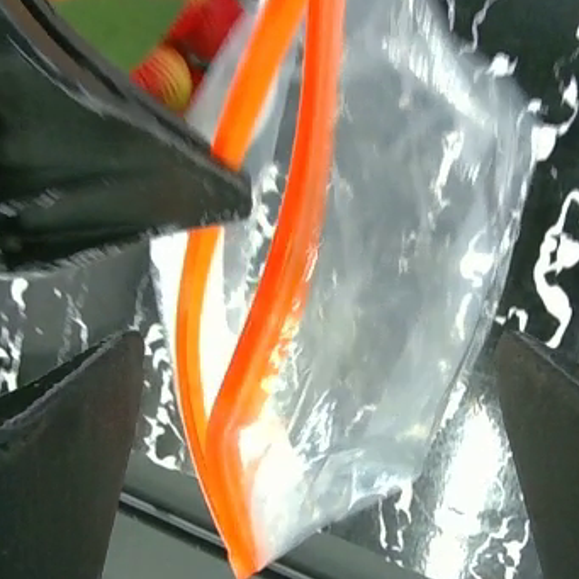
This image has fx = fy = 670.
- With fingertips that can travel 10 cm in a straight line, would the gripper fail to reach the green leaf at pixel (x=123, y=21)? Reply YES or NO.
- YES
- Judging by the picture, is the gripper right of the bag at pixel (x=421, y=236) or left of it?
- left
- Which way in the image, up or down, should the robot move the green leaf at pixel (x=123, y=21) to put it at the bag at pixel (x=421, y=236)?
- down
- Would a 10 cm forward shift leave the gripper's fingertips short of the bag at pixel (x=421, y=236)? Reply YES or NO.
- YES
